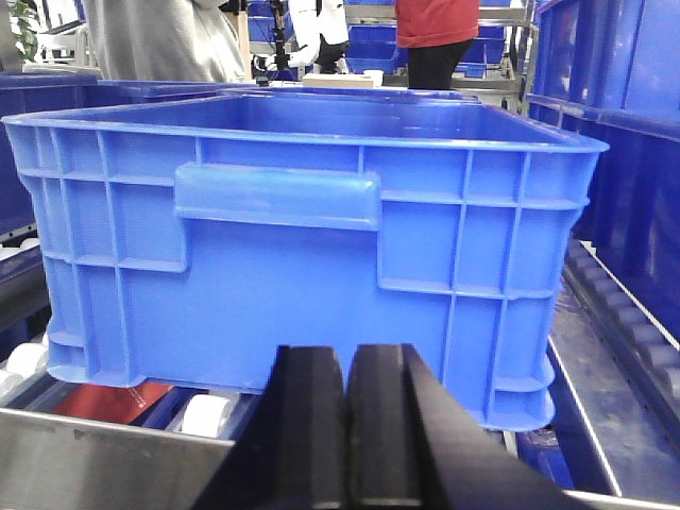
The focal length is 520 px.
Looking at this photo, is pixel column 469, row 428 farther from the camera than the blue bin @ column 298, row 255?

No.

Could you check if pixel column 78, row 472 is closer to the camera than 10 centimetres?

No.

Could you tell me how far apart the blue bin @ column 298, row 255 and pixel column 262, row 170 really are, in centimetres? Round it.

5

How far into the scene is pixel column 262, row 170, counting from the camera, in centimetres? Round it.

25

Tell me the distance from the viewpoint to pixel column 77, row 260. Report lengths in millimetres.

291

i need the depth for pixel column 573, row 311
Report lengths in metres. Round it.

0.40

